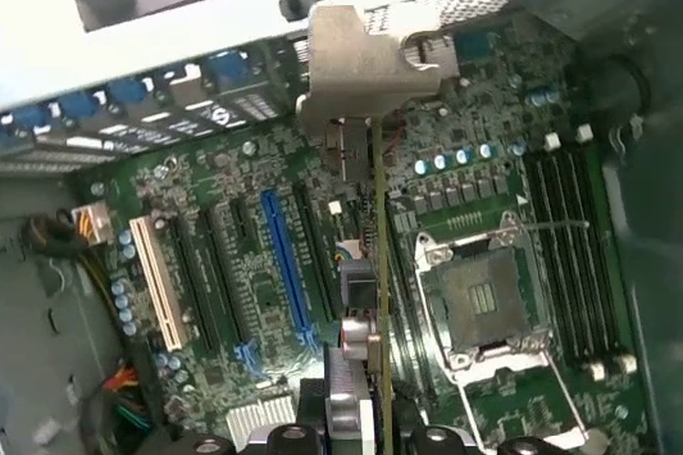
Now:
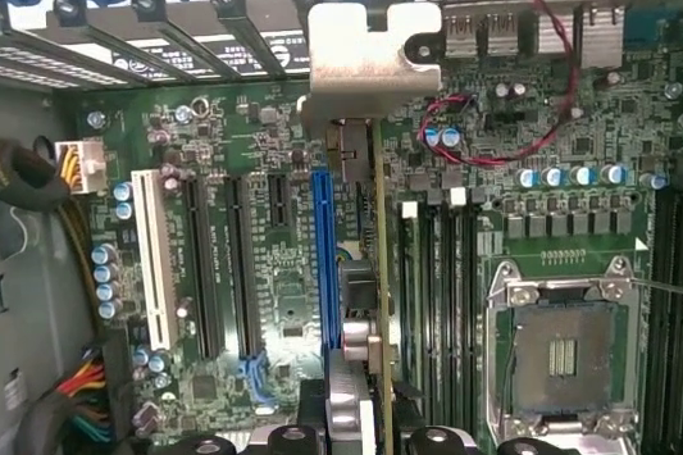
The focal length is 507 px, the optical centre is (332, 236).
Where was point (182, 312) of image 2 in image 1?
[185, 318]
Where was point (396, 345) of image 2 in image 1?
hidden
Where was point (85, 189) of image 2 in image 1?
[98, 239]
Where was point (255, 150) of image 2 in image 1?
[217, 187]
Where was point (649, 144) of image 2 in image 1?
[507, 123]
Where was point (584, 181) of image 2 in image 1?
[463, 160]
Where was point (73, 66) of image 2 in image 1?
[76, 154]
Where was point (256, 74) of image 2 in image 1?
[206, 133]
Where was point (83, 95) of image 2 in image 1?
[86, 173]
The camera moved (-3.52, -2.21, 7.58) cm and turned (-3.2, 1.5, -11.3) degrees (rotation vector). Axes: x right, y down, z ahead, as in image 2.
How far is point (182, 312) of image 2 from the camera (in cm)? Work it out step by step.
Match in image 1: (185, 318)
Lens distortion: small
With the camera's turn undone = (185, 318) rotated by (3.2, -1.5, 11.3) degrees = (161, 258)
Shift in y = 258 − 312 = -54 px
Pixels from centre = 258 − 236 = 22 px
Depth = (focal length × move down − pixels from centre × move ahead) ÷ shift = (507 × (-2.21) − 22 × 7.58) ÷ (-54) = (-1120.47 − 166.76) ÷ (-54) = -1287.23 ÷ (-54) = 23.8 cm
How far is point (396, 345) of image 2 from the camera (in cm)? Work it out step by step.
Match in image 1: hidden, so can't triangulate
Depth by eye ≈ 25.2 cm
